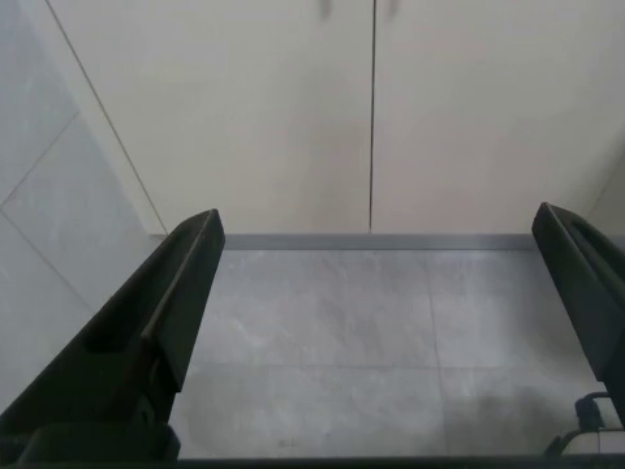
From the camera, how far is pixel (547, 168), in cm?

Close to 71.1 cm.

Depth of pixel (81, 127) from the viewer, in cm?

Around 70.7 cm.

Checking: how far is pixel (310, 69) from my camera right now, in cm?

Maybe 61.2 cm.

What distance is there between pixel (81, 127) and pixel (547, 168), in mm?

About 783 mm apart.

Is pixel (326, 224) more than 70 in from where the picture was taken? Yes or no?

No

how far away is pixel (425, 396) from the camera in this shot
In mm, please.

Depth: 786 mm.

